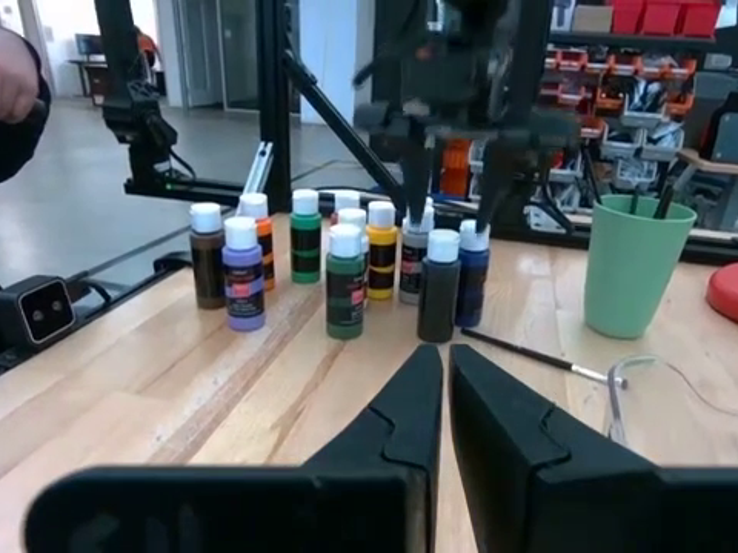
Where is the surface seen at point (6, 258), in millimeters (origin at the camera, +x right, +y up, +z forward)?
(-1873, 91, 2651)

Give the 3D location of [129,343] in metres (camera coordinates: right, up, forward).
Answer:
(-0.204, -0.057, 0.434)

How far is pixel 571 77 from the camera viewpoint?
6.711 ft

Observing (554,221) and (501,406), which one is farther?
(554,221)

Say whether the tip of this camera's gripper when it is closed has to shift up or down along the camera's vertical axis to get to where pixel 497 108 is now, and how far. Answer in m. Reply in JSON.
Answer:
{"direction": "up", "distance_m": 0.143}

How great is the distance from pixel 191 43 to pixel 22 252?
3.482m

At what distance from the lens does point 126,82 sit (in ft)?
2.530

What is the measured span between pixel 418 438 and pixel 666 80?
2.294 m

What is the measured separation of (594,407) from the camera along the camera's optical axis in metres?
0.366

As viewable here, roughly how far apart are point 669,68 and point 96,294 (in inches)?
84.12

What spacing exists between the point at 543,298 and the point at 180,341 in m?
0.369

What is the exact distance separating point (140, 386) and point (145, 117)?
1.879ft

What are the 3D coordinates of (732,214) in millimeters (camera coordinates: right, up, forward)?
(1674, 287, 2194)

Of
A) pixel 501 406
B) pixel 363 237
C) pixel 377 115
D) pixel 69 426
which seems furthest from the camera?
pixel 363 237

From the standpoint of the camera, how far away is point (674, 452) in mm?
324

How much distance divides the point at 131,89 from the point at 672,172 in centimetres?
234.4

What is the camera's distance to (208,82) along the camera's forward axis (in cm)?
547.8

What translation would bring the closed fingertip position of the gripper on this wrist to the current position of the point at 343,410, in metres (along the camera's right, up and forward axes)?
(-0.033, -0.078, 0.251)

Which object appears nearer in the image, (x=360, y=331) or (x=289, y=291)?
(x=360, y=331)

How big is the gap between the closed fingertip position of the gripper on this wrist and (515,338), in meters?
0.371

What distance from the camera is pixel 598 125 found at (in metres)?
2.043

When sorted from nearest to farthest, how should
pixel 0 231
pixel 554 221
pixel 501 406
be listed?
pixel 501 406, pixel 554 221, pixel 0 231

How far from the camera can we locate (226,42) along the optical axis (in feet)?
17.482

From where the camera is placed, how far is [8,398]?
36.2cm

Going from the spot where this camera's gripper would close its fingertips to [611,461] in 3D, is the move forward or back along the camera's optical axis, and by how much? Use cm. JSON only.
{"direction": "back", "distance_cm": 5.2}

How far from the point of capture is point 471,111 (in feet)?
1.185

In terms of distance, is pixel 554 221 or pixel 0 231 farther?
pixel 0 231
